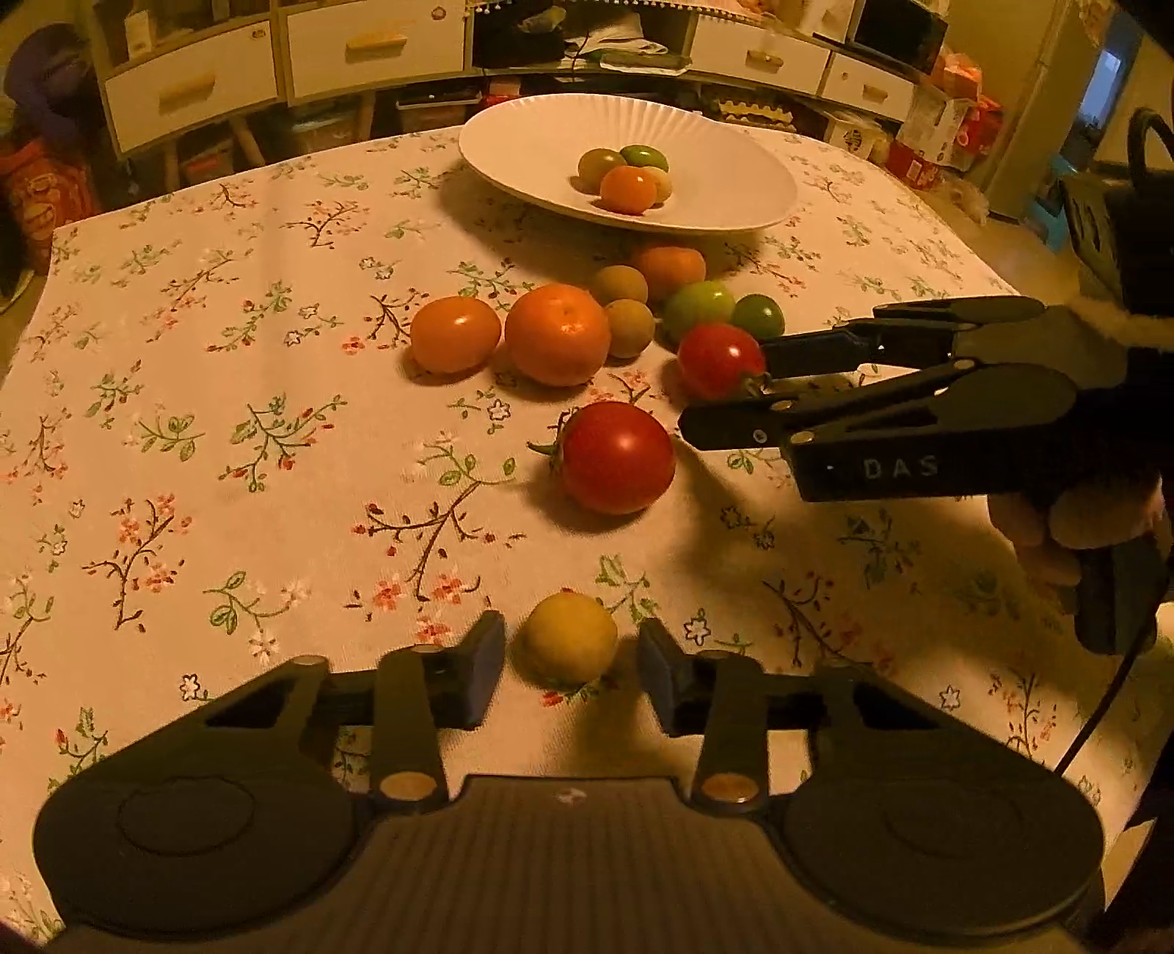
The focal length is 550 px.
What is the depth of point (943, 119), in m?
0.979
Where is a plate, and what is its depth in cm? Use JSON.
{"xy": [529, 140], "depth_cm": 26.1}
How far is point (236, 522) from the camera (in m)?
0.146
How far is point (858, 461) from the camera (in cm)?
11.0
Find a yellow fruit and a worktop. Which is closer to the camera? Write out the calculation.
Yellow fruit: pixel (571, 637), depth ≈ 12.7 cm
Worktop: pixel (221, 456), depth ≈ 15.8 cm
Compare the depths: 12.7 < 15.8
Closer to the camera: yellow fruit
